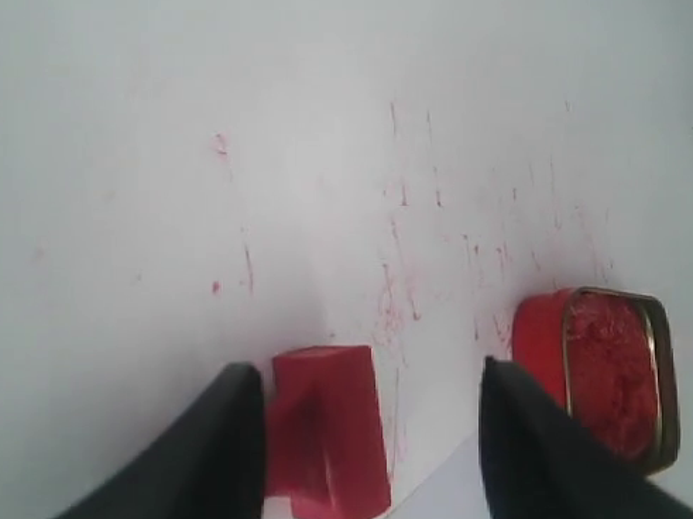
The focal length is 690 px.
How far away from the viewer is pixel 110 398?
15.2 centimetres

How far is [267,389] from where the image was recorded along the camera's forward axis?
0.18 meters

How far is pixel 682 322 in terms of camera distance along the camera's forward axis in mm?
471

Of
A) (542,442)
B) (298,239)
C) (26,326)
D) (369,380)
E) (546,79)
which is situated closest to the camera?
(542,442)

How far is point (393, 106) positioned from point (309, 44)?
0.04 m

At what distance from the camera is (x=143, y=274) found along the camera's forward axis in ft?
0.53

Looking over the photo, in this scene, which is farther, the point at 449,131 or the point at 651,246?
the point at 651,246

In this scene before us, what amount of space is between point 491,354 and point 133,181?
161 millimetres

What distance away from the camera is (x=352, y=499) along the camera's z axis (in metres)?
0.17

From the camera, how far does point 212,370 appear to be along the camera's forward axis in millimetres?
172

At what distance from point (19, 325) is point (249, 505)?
65 millimetres

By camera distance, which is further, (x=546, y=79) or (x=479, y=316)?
(x=546, y=79)

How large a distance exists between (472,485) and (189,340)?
13.0 cm

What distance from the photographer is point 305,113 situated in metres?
0.21

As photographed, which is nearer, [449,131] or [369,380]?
[369,380]

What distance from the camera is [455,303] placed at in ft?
0.84

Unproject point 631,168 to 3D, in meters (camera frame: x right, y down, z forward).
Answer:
(0.178, -0.057, 0.430)

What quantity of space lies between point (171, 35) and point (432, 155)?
4.42 inches

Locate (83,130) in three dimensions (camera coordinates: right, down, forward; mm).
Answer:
(-58, -29, 155)

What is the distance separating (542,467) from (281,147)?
13.5 centimetres

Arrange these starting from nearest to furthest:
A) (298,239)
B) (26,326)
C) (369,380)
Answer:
(26,326)
(369,380)
(298,239)

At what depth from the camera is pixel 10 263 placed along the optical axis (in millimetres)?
140

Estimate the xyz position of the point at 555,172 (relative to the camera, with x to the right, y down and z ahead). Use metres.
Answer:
(0.103, -0.043, 0.339)
